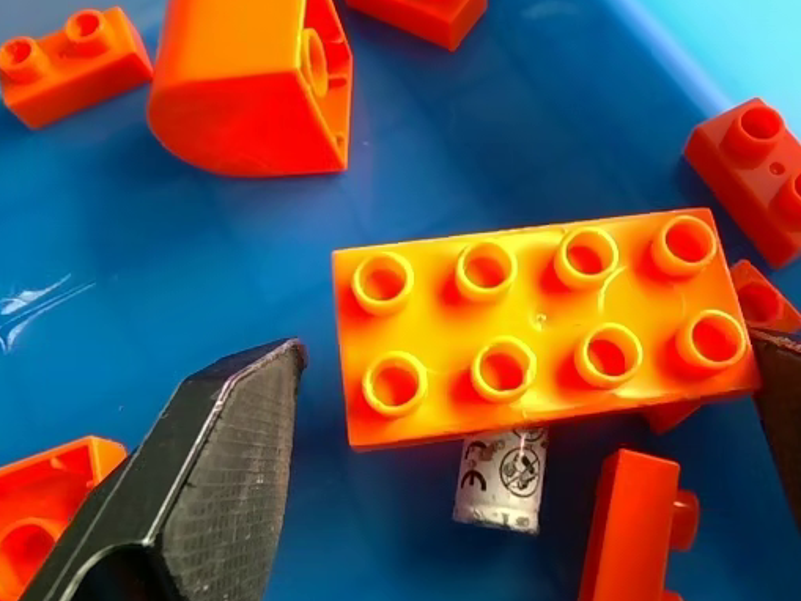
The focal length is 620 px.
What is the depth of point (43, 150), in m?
0.14
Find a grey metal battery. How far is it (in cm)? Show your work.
Pixel: (498, 480)
Edges: (459, 474), (542, 482)
Span in pixels = √((542 - 459)² + (482 - 474)²) = 83 px
Actual span ≈ 1.3 cm
Depth = focal length · actual span / span in pixels = 620 · 1.3 / 83 = 9.7 cm
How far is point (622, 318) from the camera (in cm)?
9.0
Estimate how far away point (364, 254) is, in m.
0.09
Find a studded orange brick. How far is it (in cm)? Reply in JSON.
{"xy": [538, 326], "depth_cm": 8.9}
